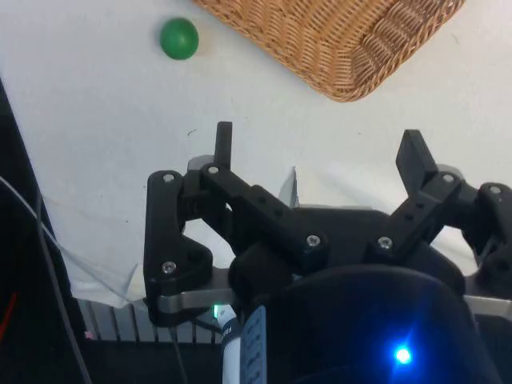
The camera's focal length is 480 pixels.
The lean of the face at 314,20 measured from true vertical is 87°.
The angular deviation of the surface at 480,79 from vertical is 90°.
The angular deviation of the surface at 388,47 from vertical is 17°.
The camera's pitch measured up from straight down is 44°.
